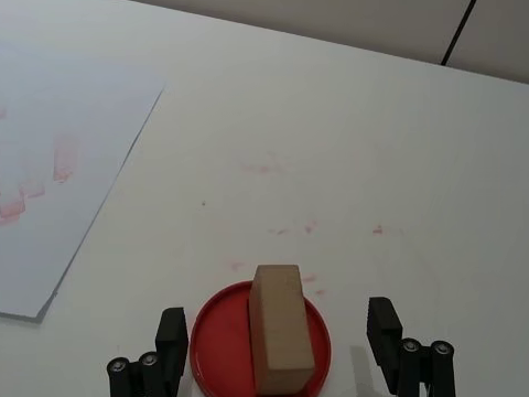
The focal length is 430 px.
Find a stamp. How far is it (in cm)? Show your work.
Pixel: (278, 328)
Edges: (273, 264), (287, 394)
Apparent size = √((287 - 273)² + (394 - 264)²) = 131 px
True size ≈ 5.7 cm
Depth = focal length × true size / apparent size = 430 × 5.7 / 131 = 18.7 cm
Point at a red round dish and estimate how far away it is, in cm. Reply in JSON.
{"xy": [214, 350], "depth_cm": 20.8}
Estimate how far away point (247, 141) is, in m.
0.307
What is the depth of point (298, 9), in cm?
41.3
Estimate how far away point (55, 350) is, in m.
0.207
